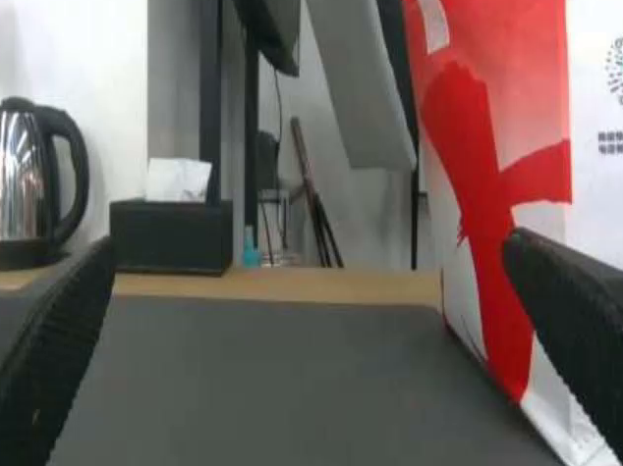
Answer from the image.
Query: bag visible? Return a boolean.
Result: True
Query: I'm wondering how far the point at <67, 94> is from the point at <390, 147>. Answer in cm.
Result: 135.3
